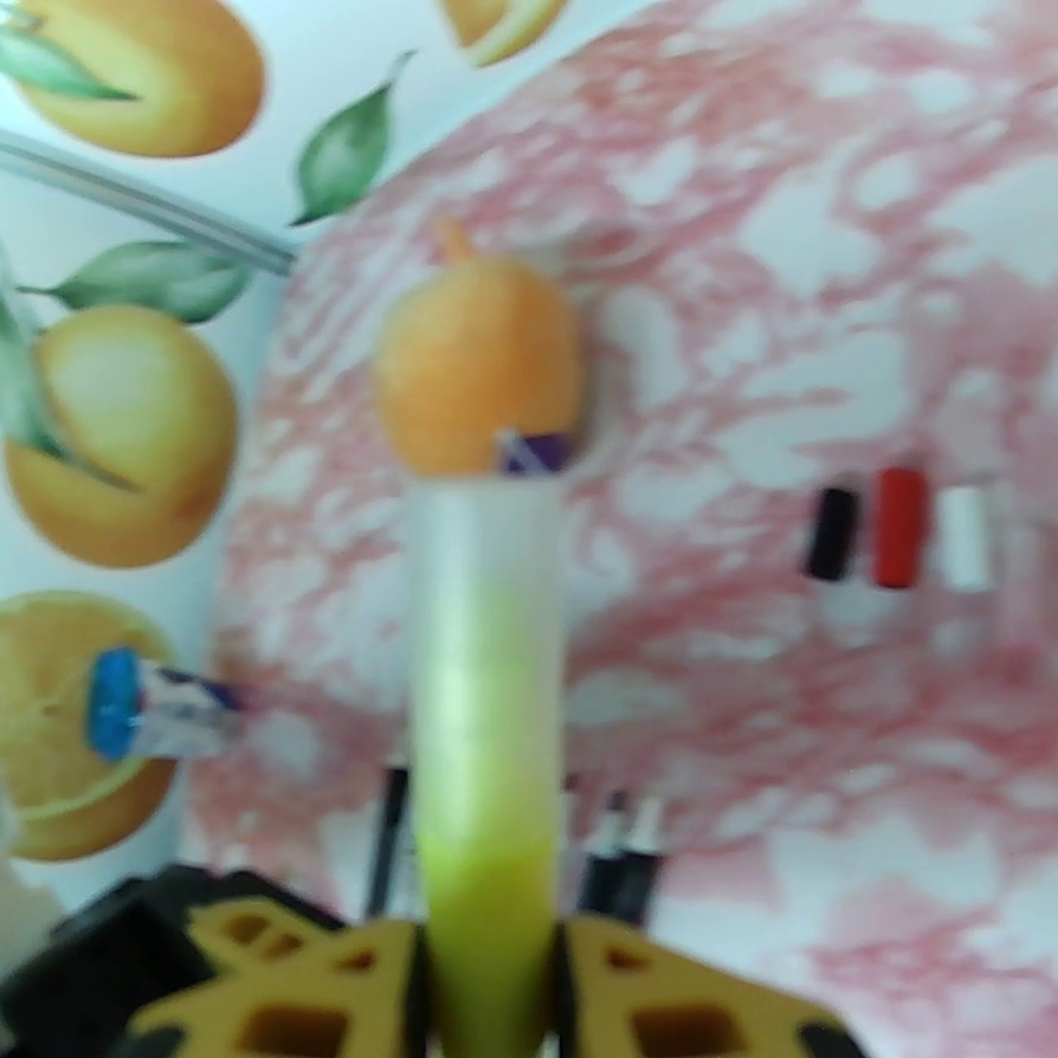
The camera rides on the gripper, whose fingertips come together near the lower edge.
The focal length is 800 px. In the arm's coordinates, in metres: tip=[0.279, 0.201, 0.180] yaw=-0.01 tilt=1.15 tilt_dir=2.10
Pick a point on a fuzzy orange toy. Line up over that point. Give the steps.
Fuzzy orange toy: pixel (479, 350)
Spot straight below the gripper: (512, 962)
Error right in the picture ~ -0.114 m
Error up in the picture ~ 0.216 m
Picture right, in the arm's axes = (cos(yaw), sin(yaw)) = (cos(-0.01), sin(-0.01)) = (1.000, -0.010)
Picture up, in the arm's axes = (-sin(yaw), cos(yaw)) = (0.010, 1.000)
Move = error right * picture right + error up * picture up = -0.114 * (1.000, -0.010) + 0.216 * (0.010, 1.000) = (-0.112, 0.217) m
New position = tip + move = (0.279, 0.201) + (-0.112, 0.217) = (0.167, 0.418) m
Length of the move = sqrt((-0.112)**2 + 0.217**2) = 0.244 m
Lined up already (within 0.02 m)? 0.244 >= 0.02, so no
